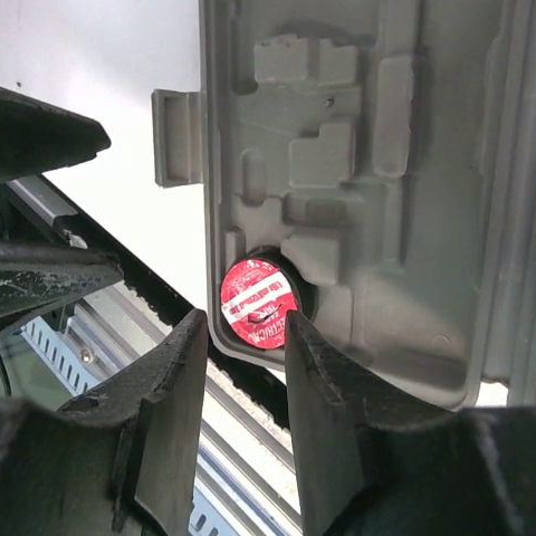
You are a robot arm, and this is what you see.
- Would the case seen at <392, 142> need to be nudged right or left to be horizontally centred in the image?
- Left.
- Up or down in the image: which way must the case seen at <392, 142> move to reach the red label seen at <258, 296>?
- Down.
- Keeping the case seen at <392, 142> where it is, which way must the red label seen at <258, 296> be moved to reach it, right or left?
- Right.
